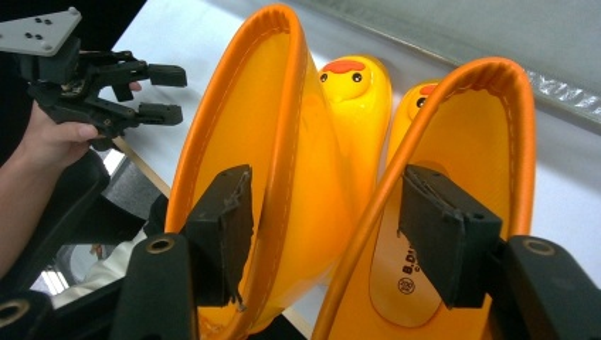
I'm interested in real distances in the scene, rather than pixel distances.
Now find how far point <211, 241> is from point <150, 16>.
497 millimetres.
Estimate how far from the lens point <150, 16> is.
454 millimetres.
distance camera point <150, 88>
417 millimetres.
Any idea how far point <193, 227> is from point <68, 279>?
1491 millimetres.
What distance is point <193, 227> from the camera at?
70 millimetres.
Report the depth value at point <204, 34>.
405 millimetres.
